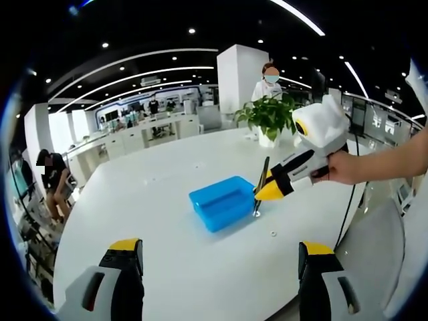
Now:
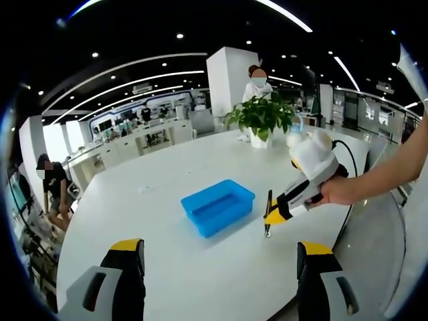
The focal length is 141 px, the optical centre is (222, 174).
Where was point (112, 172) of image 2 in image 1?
[116, 162]
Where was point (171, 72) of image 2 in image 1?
[181, 66]
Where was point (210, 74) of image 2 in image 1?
[219, 71]
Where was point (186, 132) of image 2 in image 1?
[193, 127]
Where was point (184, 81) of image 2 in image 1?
[194, 76]
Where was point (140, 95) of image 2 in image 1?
[148, 88]
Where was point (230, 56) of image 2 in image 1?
[241, 54]
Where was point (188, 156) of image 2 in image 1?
[196, 151]
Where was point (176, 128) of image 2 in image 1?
[183, 123]
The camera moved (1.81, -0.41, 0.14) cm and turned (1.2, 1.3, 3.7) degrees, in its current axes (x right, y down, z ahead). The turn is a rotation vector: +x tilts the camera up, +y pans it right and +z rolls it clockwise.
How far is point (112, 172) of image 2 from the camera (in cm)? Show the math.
Match in image 1: (116, 162)
Lens distortion: too large to triangulate
Estimated depth ≈ 76.6 cm
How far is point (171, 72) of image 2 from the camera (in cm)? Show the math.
Match in image 1: (181, 66)
Lens distortion: too large to triangulate
Estimated depth ≈ 352.7 cm
